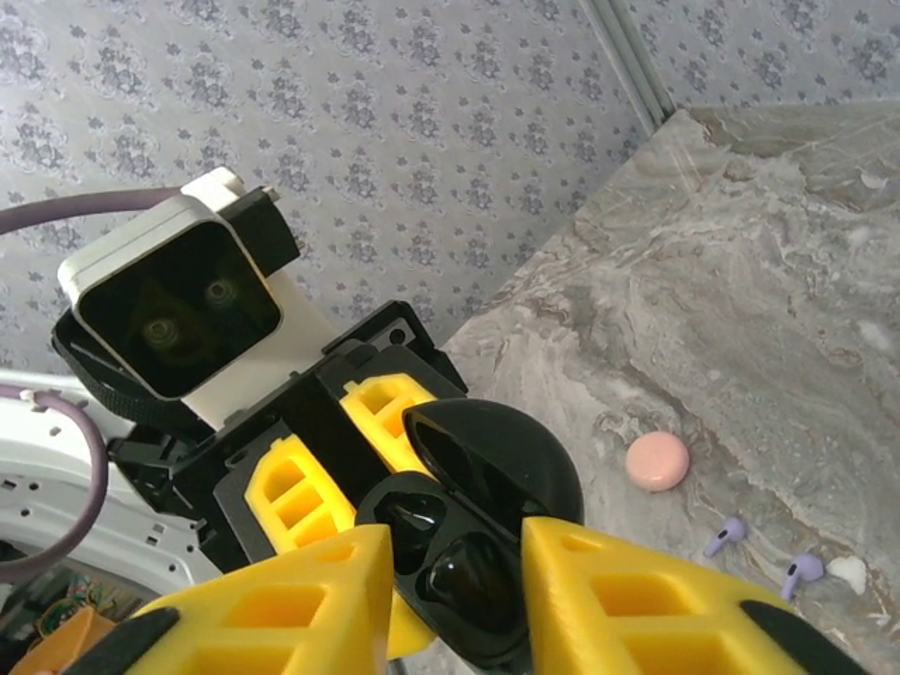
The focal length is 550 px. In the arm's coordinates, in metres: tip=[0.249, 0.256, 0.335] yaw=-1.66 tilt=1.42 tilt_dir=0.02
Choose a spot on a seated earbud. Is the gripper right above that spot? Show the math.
Seated earbud: at (476, 584)
Going straight down, the gripper lands at: (477, 561)
Gap right in the picture ~ -0.002 m
Gap up in the picture ~ -0.003 m
Picture right, in the arm's axes = (cos(yaw), sin(yaw)) = (cos(-1.66), sin(-1.66)) = (-0.089, -0.996)
Picture up, in the arm's axes = (-sin(yaw), cos(yaw)) = (0.996, -0.089)
Move = gap right * picture right + gap up * picture up = -0.002 * (-0.089, -0.996) + (-0.003) * (0.996, -0.089) = (-0.003, 0.002) m
Goal = tip + move = (0.249, 0.256) + (-0.003, 0.002) = (0.246, 0.258) m
Distance to move = sqrt((-0.003)**2 + 0.002**2) = 0.004 m
Lined up (within 0.02 m)? 0.004 < 0.02, so yes
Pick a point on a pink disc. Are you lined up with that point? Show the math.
Pink disc: at (657, 461)
Going straight down, the gripper lands at: (477, 561)
Gap right in the picture ~ -0.014 m, ignoring height (the point only appears right of the landing spot because of the viewpoint)
Gap up in the picture ~ 0.231 m
Picture right, in the arm's axes = (cos(yaw), sin(yaw)) = (cos(-1.66), sin(-1.66)) = (-0.089, -0.996)
Picture up, in the arm's axes = (-sin(yaw), cos(yaw)) = (0.996, -0.089)
Move = gap right * picture right + gap up * picture up = -0.014 * (-0.089, -0.996) + 0.231 * (0.996, -0.089) = (0.231, -0.007) m
Goal = tip + move = (0.249, 0.256) + (0.231, -0.007) = (0.480, 0.249) m
Distance to move = sqrt(0.231**2 + (-0.007)**2) = 0.231 m
Lined up (within 0.02 m)? 0.231 >= 0.02, so no
